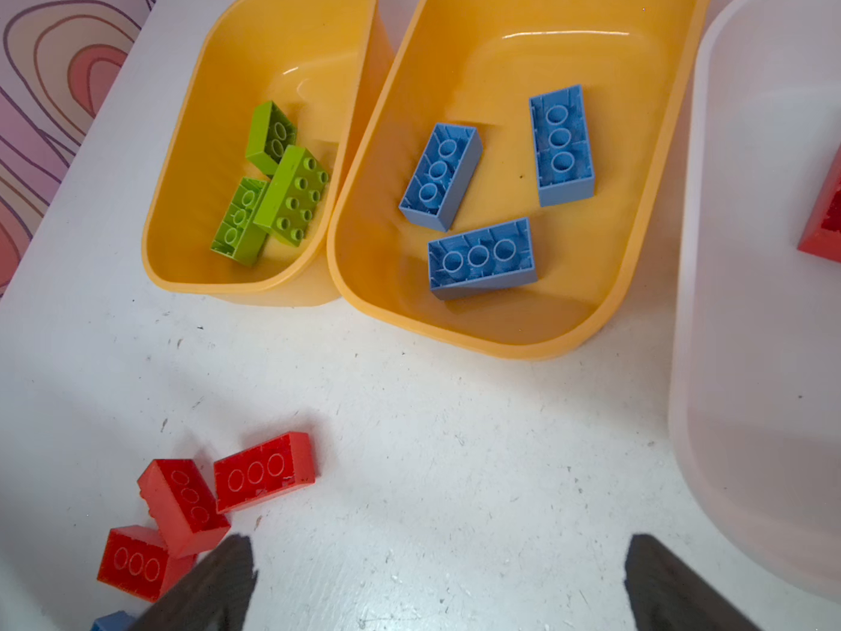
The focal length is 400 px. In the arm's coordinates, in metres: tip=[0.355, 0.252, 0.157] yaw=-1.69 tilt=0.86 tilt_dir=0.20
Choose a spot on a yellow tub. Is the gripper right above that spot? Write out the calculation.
Yellow tub: at (510, 36)
Where the gripper would land: (520, 509)
Error right in the picture ≈ 0.018 m (measured in the arm's xy plane; from this camera angle, the point appears left of the landing spot)
Error up in the picture ≈ 0.301 m
Picture right, in the arm's axes = (cos(yaw), sin(yaw)) = (cos(-1.69), sin(-1.69)) = (-0.119, -0.993)
Picture up, in the arm's axes = (-sin(yaw), cos(yaw)) = (0.993, -0.119)
Move = error right × picture right + error up × picture up = 0.018 × (-0.119, -0.993) + 0.301 × (0.993, -0.119) = (0.297, -0.054) m
Goal = tip + move = (0.355, 0.252) + (0.297, -0.054) = (0.652, 0.198) m
Distance to move = √(0.297² + (-0.054)²) = 0.302 m
Lined up (within 0.02 m)? 0.302 ≥ 0.02, so no
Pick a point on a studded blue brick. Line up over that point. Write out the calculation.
Studded blue brick: at (454, 149)
Where the gripper would land: (520, 509)
Error right in the picture ≈ -0.024 m
Error up in the picture ≈ 0.208 m
Picture right, in the arm's axes = (cos(yaw), sin(yaw)) = (cos(-1.69), sin(-1.69)) = (-0.119, -0.993)
Picture up, in the arm's axes = (-sin(yaw), cos(yaw)) = (0.993, -0.119)
Move = error right × picture right + error up × picture up = -0.024 × (-0.119, -0.993) + 0.208 × (0.993, -0.119) = (0.209, -0.001) m
Goal = tip + move = (0.355, 0.252) + (0.209, -0.001) = (0.564, 0.251) m
Distance to move = √(0.209² + (-0.001)²) = 0.209 m
Lined up before moving (within 0.02 m)? 0.209 ≥ 0.02, so no
